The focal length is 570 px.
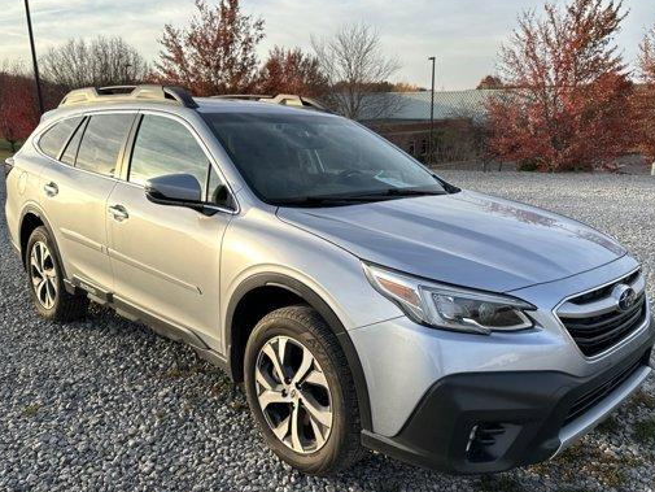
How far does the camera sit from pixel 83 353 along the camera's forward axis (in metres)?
4.25

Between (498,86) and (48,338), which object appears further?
(498,86)

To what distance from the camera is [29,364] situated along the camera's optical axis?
13.5ft

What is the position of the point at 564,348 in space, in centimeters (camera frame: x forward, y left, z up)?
(225, -95, -41)

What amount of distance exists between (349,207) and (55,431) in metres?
2.05

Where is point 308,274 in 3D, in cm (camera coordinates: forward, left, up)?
(255, 8, -13)

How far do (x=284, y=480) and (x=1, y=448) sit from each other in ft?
5.04

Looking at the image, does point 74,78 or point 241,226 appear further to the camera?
point 74,78

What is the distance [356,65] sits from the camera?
28.8 m

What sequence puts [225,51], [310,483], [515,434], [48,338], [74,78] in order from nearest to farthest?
1. [515,434]
2. [310,483]
3. [48,338]
4. [225,51]
5. [74,78]

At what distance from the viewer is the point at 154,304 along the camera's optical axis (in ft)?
11.6

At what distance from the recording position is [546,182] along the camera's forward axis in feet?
57.2

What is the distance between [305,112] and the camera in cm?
413

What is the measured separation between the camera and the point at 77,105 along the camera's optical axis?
15.7 feet

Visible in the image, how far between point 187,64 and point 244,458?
2134 centimetres

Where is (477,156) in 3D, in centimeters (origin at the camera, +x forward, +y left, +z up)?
(2867, -756, 449)

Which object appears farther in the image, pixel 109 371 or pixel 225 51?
pixel 225 51

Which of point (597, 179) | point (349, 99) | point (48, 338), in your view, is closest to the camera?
point (48, 338)

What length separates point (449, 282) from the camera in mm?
2280

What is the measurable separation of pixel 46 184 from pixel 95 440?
234cm

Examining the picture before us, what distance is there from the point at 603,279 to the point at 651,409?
137cm

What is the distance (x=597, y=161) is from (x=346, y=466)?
21.8 metres

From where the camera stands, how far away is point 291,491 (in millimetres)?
2690
